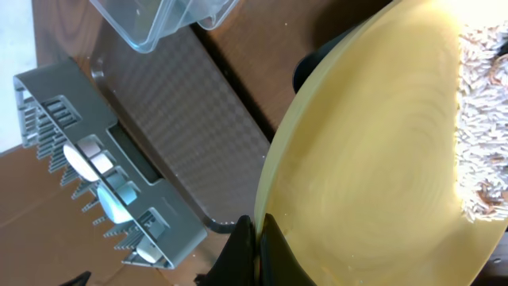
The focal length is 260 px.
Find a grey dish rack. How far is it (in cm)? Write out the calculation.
Position in the image: (66, 114)
Endpoints: (24, 73), (177, 265)
Span in pixels = sqrt((177 - 24)^2 + (265 - 73)^2) = 246 px
True span ≈ 47.1 cm
Depth = focal length * true span / span in pixels = 260 * 47.1 / 246 = 49.8 cm
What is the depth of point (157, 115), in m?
0.448
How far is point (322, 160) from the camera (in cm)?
11.4
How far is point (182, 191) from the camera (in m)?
0.549
